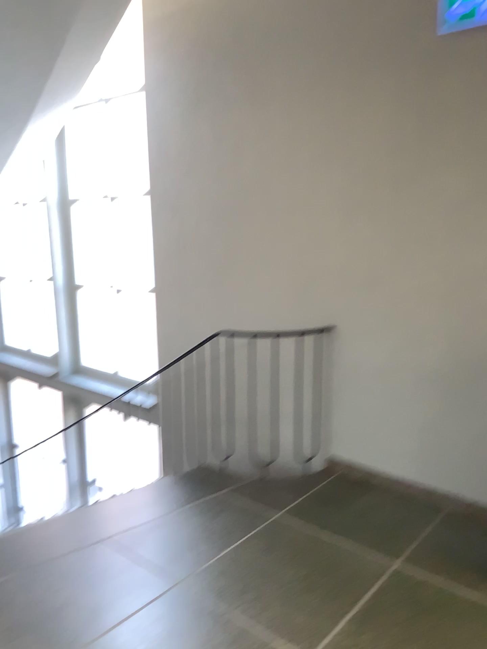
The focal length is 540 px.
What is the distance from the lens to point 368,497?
3045 millimetres

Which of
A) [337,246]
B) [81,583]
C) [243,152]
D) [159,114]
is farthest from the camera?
[159,114]

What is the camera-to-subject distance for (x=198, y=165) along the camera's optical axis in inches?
154

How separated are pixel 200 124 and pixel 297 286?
1.38m

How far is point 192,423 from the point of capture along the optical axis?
4.31 m

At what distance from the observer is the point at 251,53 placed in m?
3.46

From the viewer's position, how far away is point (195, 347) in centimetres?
419

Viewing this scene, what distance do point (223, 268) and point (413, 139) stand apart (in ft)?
5.19

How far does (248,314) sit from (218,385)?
2.15 ft

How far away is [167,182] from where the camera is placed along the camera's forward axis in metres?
4.16

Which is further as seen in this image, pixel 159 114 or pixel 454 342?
pixel 159 114

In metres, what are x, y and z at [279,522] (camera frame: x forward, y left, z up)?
(2.80, -0.18, -1.03)

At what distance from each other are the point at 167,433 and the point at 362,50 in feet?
10.2

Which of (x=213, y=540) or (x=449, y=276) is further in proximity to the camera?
(x=449, y=276)

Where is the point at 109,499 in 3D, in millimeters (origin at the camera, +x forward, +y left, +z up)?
(3061, 766, -1001)

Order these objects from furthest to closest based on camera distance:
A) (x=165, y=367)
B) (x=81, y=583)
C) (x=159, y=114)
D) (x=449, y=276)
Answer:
1. (x=165, y=367)
2. (x=159, y=114)
3. (x=449, y=276)
4. (x=81, y=583)

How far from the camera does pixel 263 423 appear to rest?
3.86 meters

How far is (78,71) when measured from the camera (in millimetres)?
3861

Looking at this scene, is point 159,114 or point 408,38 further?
point 159,114

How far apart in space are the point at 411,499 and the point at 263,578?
1056 millimetres

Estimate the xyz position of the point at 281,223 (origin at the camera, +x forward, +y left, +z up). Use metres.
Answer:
(3.49, -0.24, 0.64)

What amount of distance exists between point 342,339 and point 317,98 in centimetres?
144

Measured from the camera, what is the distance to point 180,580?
7.73 feet
